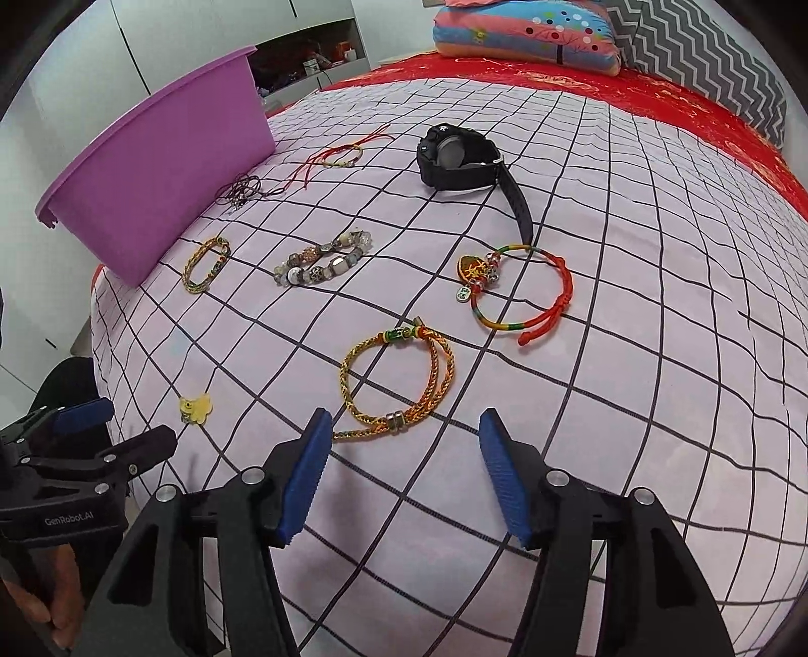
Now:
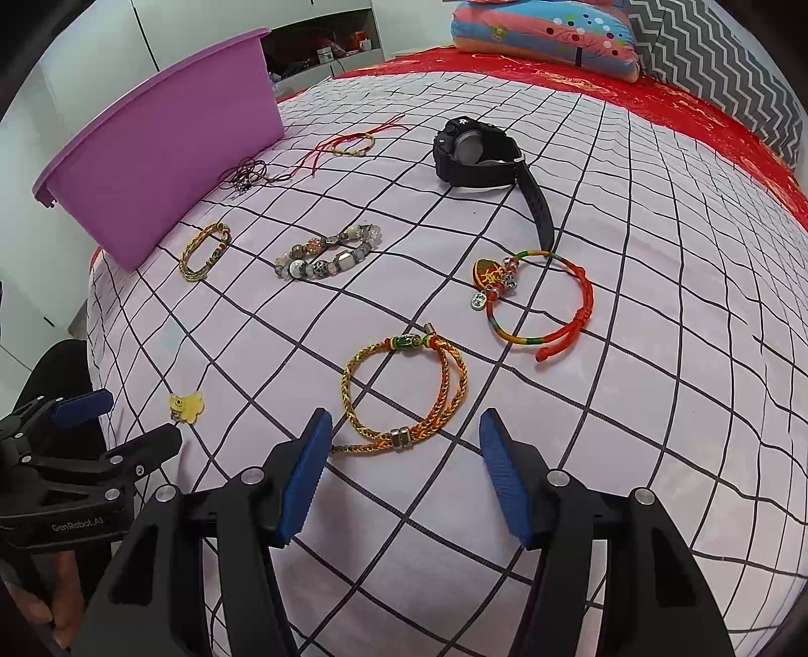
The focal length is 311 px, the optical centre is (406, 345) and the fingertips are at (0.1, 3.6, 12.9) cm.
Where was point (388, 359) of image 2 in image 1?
[382, 351]
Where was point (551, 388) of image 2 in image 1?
[535, 369]
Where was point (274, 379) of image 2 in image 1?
[278, 377]
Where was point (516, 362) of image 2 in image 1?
[501, 347]
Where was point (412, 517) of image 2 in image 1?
[409, 495]
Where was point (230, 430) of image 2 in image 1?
[238, 426]
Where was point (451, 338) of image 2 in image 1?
[439, 329]
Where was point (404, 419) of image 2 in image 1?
[398, 405]
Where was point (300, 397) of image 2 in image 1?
[303, 392]
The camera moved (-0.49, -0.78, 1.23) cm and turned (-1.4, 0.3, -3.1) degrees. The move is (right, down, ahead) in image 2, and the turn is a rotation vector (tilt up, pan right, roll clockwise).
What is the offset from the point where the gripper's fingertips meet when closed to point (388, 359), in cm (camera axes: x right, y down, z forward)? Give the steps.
Same point in image 1: (382, 351)
Lens distortion: small
Corrected for the turn = (382, 351) rotated by (1.4, -0.3, 3.1) degrees = (380, 342)
Disparity in y = 342 - 359 = -17 px
Pixels from centre = 342 - 345 = -3 px
Depth = (focal length × move down - pixels from centre × move ahead) / disparity = (311 × (-0.78) - (-3) × 1.23) / (-17) = (-242.58 - (-3.69)) / (-17) = -238.89 / (-17) = 14.1 cm
Right of the camera = (x - centre x) × depth / focal length = (388 - 406) × 14.1 / 311 = -0.8 cm
Down from the camera = (y - centre y) × depth / focal length = (359 - 345) × 14.1 / 311 = 0.6 cm
Offset = (right, down, depth) - fingertips = (-0.8, 0.6, 14.1) - (0.1, 3.6, 12.9) = (-0.9, -3.0, 1.2) cm
Between the fingers? no
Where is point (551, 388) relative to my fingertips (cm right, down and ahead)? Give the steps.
Same point in image 1: (535, 369)
Lens distortion: too large to triangulate
Depth by eye ≈ 12.9 cm
Right of the camera ≈ 6.6 cm
Down from the camera ≈ 2.0 cm
Offset = (right, down, depth) - fingertips = (6.6, 2.0, 12.9) - (0.1, 3.6, 12.9) = (6.5, -1.6, 0.0) cm
Between the fingers? no
